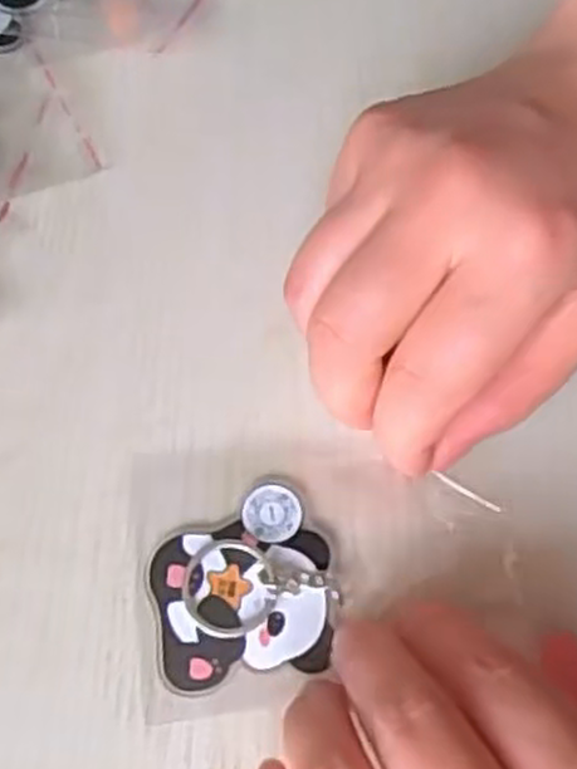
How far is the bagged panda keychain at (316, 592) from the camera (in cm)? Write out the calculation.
Opposite edges: (146, 587), (522, 590)
Actual size ≈ 9.9 cm
Apparent size = √((522 − 146)² + (590 − 587)²) = 376 px
Focal length ≈ 960 px
Distance = focal length × actual size ÷ apparent size = 960 × 9.9 ÷ 376 = 25.3 cm
